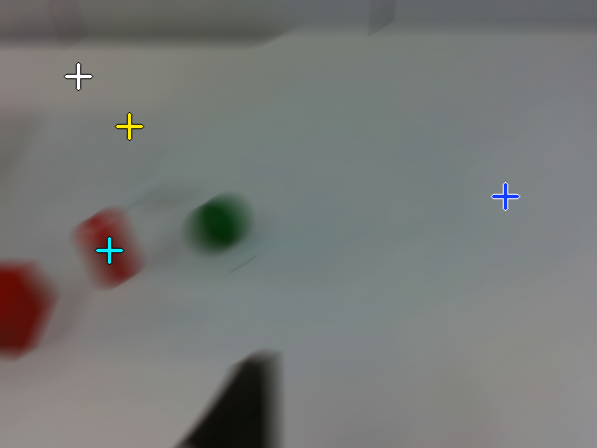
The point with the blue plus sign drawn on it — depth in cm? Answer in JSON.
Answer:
{"value_cm": 53.6}
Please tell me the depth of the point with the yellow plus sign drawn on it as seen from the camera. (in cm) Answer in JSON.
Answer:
{"value_cm": 60.6}
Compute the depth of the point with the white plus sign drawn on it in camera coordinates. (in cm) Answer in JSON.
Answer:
{"value_cm": 66.5}
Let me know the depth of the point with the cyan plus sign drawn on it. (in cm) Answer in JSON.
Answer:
{"value_cm": 44.1}
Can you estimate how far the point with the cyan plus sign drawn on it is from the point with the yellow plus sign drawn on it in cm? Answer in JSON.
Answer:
{"value_cm": 21.2}
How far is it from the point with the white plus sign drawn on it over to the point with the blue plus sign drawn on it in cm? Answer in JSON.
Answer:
{"value_cm": 49.0}
